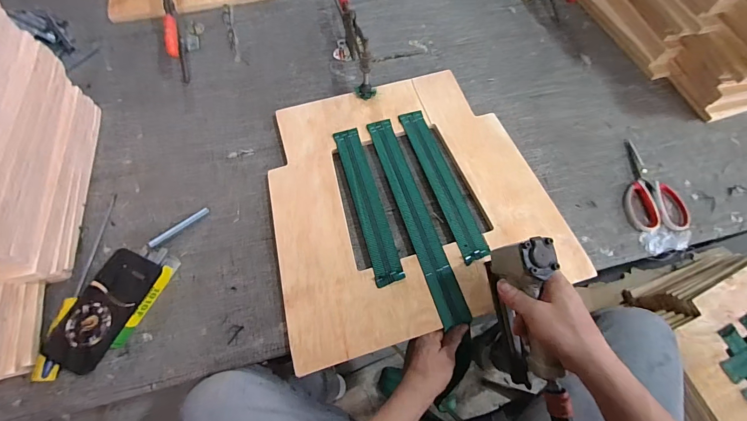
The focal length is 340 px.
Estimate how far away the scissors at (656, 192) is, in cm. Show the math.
Opposite edges: (624, 143), (690, 218)
Physical size across the view ≈ 18.5 cm
Size in the image = sqrt((690 - 624)^2 + (218 - 143)^2) = 100 px
Distance = focal length * physical size / size in the image = 340 * 18.5 / 100 = 62.9 cm
